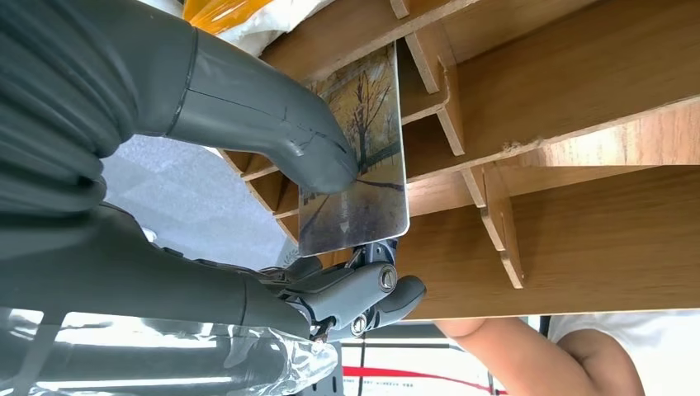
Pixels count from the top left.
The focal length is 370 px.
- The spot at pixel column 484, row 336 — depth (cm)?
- roughly 55.3 cm
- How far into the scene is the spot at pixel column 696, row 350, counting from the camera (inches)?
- roughly 18.9 in
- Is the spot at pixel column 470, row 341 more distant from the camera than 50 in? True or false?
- false
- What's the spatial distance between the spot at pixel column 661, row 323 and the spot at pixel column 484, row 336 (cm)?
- roughly 22.9 cm
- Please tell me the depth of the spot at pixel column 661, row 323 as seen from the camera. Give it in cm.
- roughly 49.2 cm
